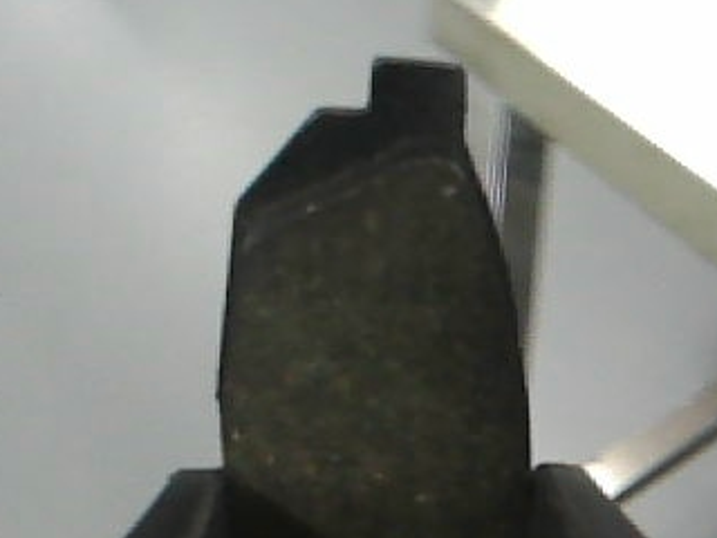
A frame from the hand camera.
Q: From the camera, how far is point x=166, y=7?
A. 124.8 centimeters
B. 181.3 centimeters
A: B
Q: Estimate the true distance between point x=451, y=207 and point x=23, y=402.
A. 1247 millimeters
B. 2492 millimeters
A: A
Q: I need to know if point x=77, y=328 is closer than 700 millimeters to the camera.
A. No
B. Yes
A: A
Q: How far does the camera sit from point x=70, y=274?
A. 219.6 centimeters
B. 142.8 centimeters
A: B
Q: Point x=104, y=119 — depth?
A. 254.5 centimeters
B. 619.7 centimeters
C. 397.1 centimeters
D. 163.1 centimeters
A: D
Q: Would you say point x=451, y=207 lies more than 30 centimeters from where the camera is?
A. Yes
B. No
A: B
